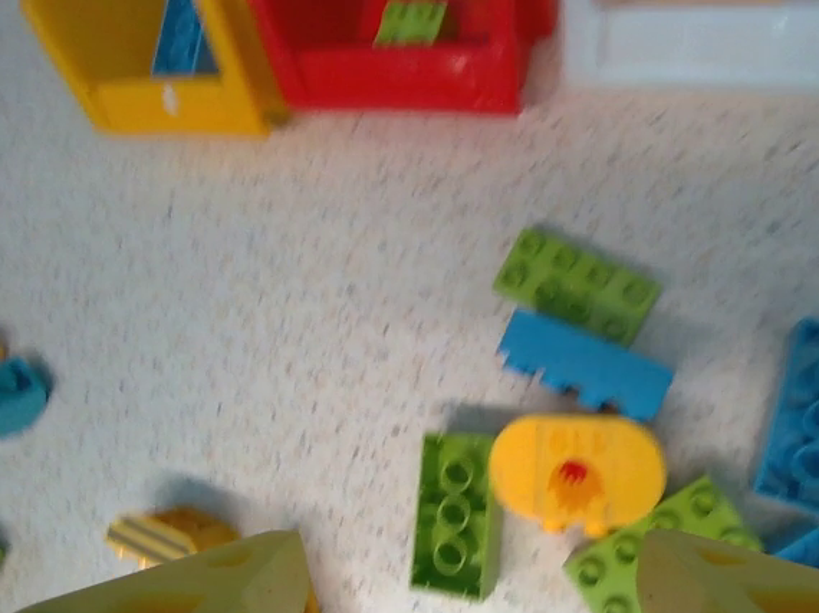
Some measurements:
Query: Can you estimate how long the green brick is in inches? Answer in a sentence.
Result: From one end to the other, the green brick is roughly 2.5 in.
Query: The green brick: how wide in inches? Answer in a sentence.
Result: The width across the green brick works out to 1.3 in.
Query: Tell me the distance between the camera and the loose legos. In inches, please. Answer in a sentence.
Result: From the viewpoint of this photo, the loose legos is 9.2 in away.
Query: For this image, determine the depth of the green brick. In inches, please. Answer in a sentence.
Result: The z-distance from the camera to the green brick is 9.0 in.
